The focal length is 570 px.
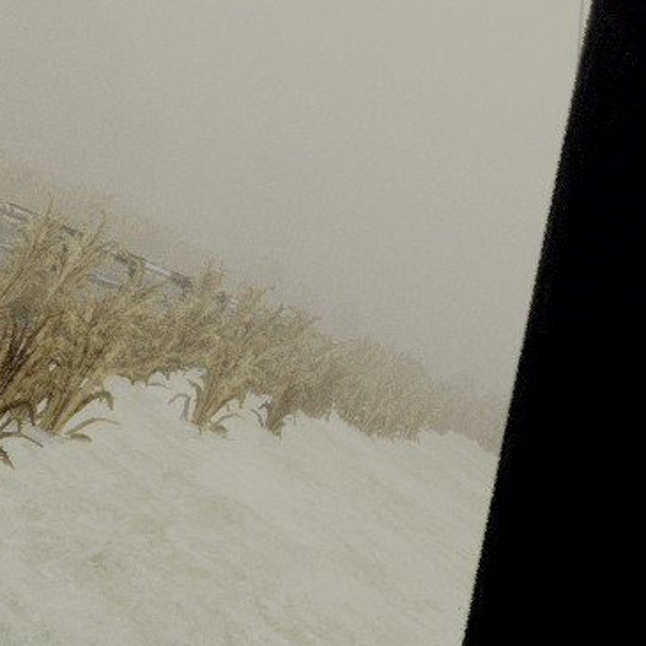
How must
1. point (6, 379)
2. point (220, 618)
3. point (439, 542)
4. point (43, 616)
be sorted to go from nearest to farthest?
point (43, 616)
point (6, 379)
point (220, 618)
point (439, 542)

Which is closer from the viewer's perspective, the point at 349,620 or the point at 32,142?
the point at 349,620

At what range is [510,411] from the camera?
26.5 inches

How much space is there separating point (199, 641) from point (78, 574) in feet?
3.51

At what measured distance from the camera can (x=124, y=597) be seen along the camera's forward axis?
14.2ft

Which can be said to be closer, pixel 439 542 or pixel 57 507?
pixel 57 507

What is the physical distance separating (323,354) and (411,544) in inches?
231

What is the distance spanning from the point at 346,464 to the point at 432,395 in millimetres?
13469

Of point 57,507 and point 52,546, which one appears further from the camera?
point 57,507

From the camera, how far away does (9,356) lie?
4.31 meters

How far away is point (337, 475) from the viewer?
444 inches

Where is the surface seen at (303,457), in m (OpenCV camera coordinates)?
(-0.41, 2.67, 11.19)

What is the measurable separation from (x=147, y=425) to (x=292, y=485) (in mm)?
2577

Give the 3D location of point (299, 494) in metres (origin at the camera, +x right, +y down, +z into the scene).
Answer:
(-0.39, 2.74, 9.01)

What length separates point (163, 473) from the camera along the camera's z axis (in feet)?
23.0

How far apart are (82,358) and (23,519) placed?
144 centimetres

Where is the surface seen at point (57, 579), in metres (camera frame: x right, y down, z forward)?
(-1.97, 1.91, 4.08)

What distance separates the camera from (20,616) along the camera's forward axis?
11.6 ft

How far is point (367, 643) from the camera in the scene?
5840 mm

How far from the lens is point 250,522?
703 cm

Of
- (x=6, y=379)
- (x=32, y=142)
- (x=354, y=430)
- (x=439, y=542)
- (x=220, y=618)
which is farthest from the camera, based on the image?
(x=32, y=142)

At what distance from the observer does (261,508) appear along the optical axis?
763 cm
